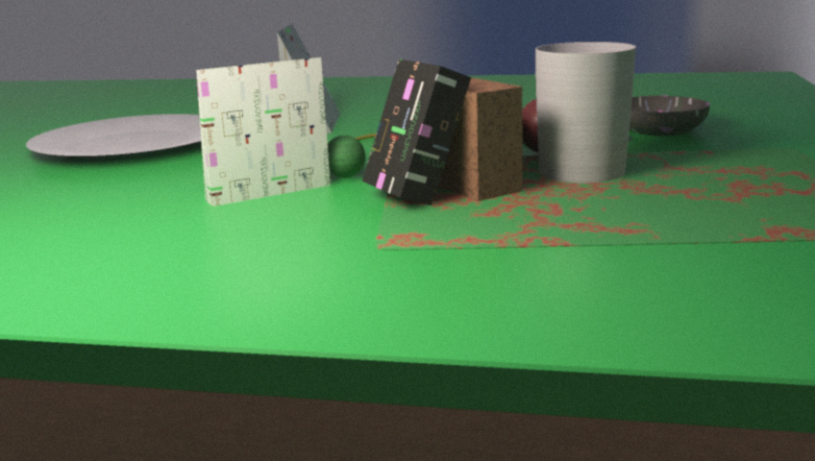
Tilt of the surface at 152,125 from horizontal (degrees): 16
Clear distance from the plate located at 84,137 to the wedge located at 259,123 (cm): 16.8
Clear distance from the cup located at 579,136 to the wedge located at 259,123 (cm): 18.9
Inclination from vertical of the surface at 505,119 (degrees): 0
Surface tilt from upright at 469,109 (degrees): 0
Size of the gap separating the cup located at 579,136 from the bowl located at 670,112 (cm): 11.5
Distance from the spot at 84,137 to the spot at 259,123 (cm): 37.4
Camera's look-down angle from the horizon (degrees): 19
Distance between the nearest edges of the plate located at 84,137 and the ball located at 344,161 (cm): 18.4
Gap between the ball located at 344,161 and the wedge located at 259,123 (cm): 0.4
